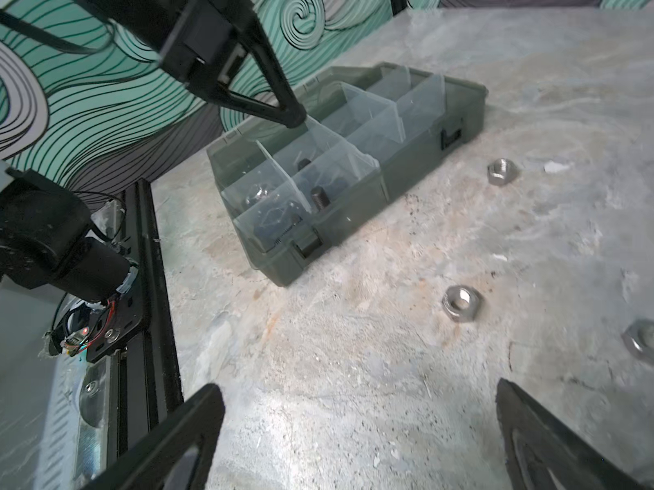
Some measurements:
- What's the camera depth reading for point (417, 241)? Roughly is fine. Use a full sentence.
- The photo places point (417, 241) at a depth of 259 mm.
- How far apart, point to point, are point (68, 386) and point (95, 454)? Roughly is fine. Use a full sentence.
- The 3D distance between point (68, 386) and point (95, 454) comes to 106 mm.
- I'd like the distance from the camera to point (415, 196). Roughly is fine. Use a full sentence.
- The z-distance from the camera to point (415, 196) is 293 mm.
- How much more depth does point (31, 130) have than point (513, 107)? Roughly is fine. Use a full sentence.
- Taking point (513, 107) as the reference, point (31, 130) is farther away by 209 mm.
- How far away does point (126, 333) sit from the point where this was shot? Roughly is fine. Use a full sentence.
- Point (126, 333) has a depth from the camera of 334 mm.
